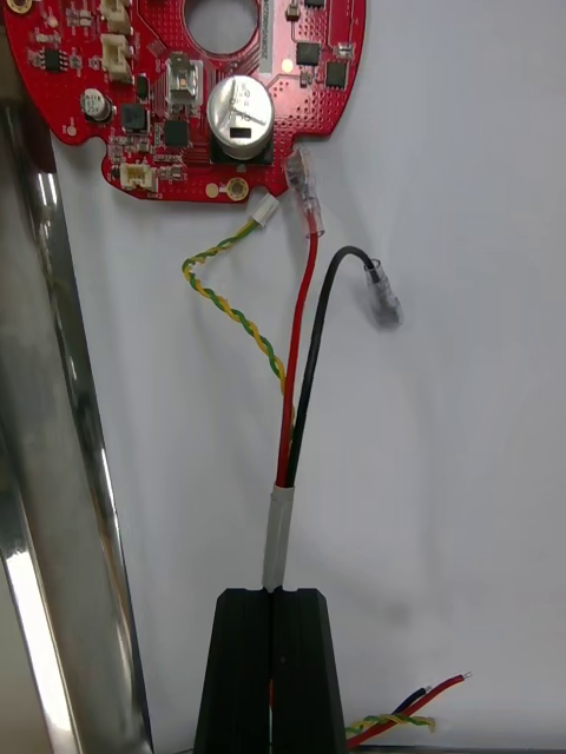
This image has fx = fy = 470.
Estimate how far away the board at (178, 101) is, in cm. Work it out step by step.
Real size: about 8.2 cm
Edge pixels: (34, 101), (347, 101)
Size in pixels = 347 - 34 = 313 px
Distance = focal length * real size / size in pixels = 470 * 8.2 / 313 = 12.3 cm
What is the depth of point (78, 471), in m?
0.15
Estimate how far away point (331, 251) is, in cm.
13.4
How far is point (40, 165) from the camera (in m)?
0.13
